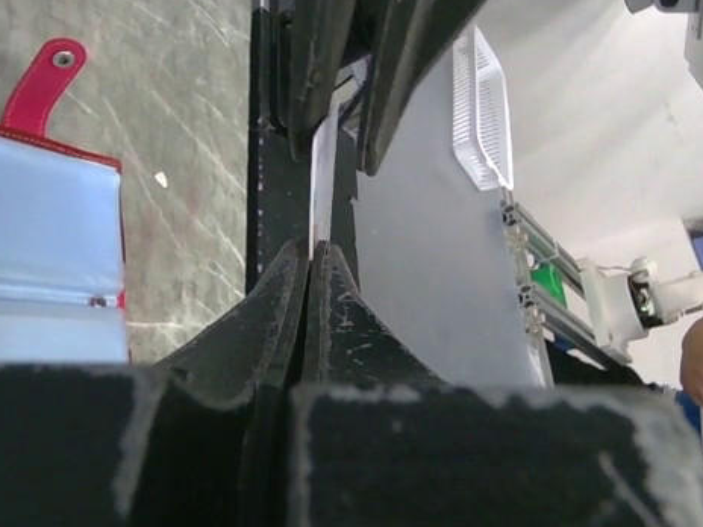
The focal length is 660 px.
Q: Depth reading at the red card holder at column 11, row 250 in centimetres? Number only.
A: 28.1
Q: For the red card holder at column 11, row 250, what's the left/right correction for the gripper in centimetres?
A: 13.8 left
